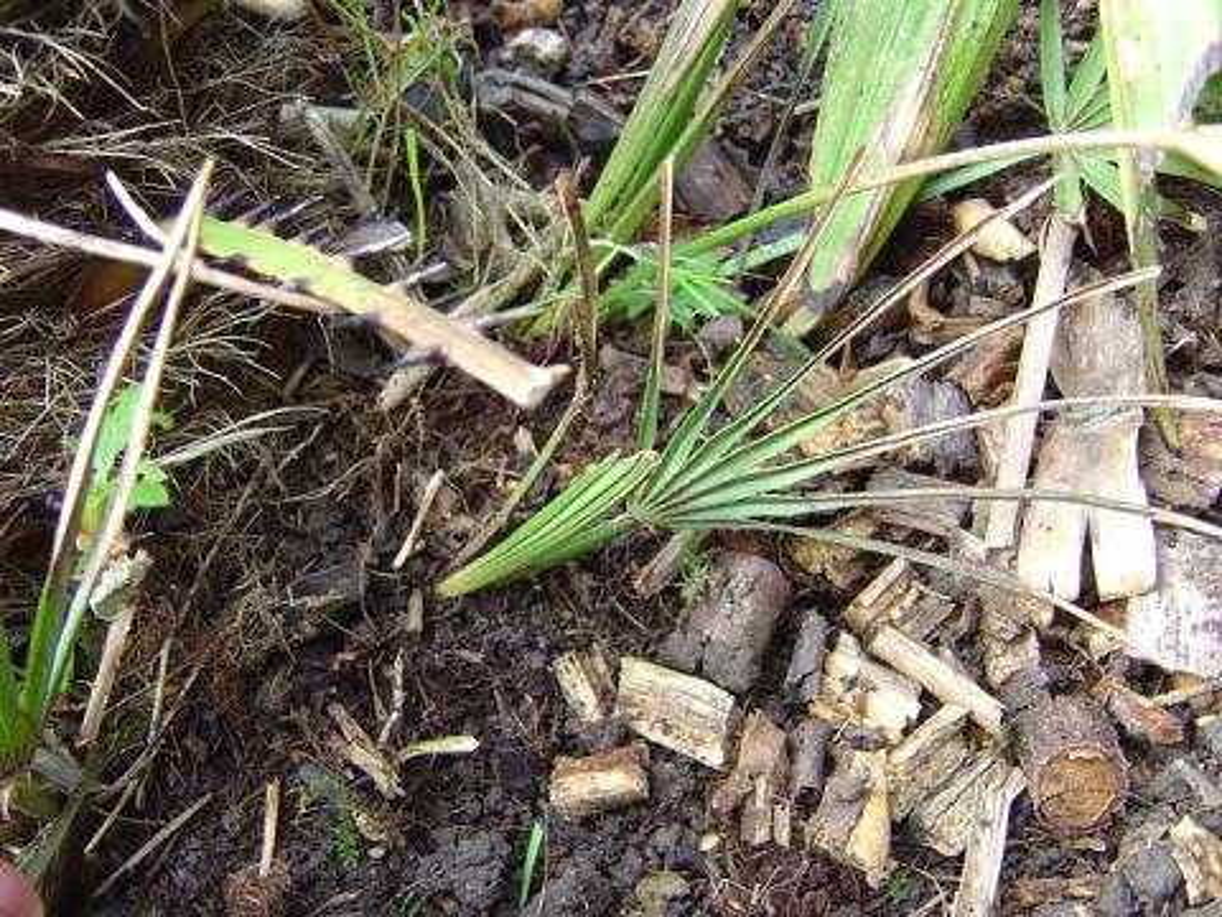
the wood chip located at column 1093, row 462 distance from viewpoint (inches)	28.2
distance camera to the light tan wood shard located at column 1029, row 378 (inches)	28.6
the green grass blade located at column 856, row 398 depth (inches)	26.4
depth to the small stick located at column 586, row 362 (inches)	26.6
